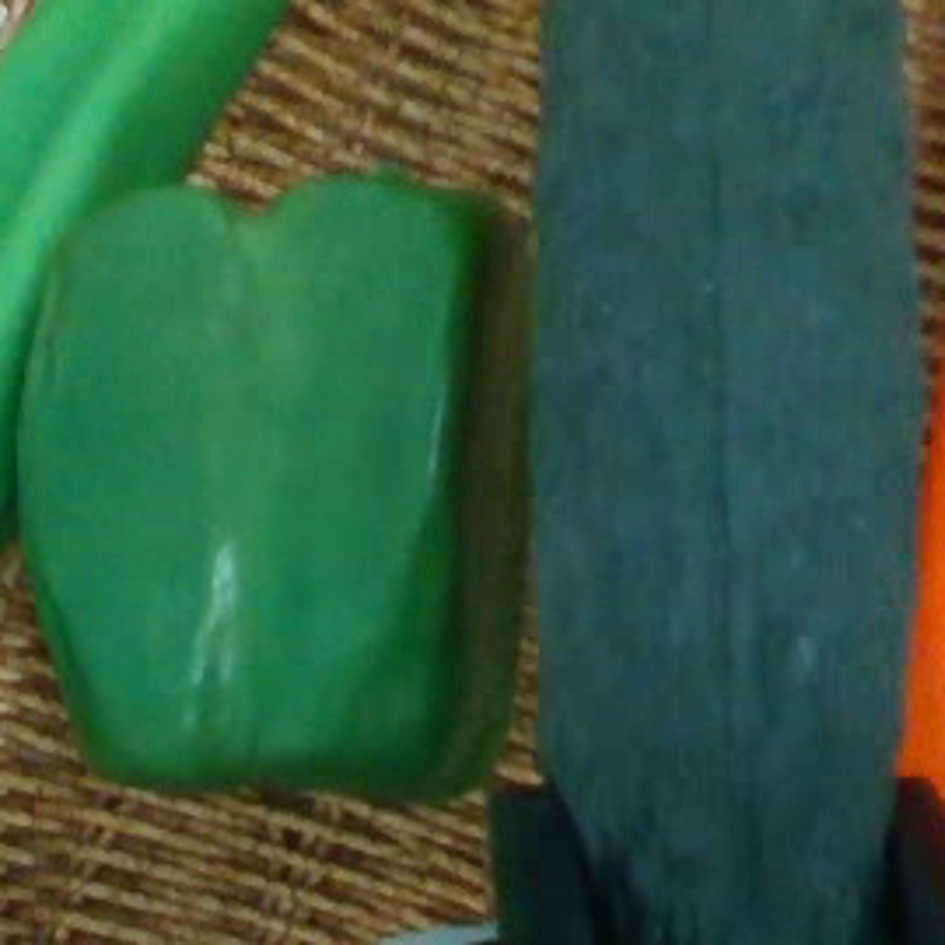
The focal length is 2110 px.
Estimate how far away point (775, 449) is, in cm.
17.4
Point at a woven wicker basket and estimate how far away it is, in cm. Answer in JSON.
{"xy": [26, 908], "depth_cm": 33.0}
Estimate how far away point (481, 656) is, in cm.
26.8
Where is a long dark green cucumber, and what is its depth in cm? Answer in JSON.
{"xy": [726, 323], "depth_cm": 17.6}
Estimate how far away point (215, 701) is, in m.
0.265
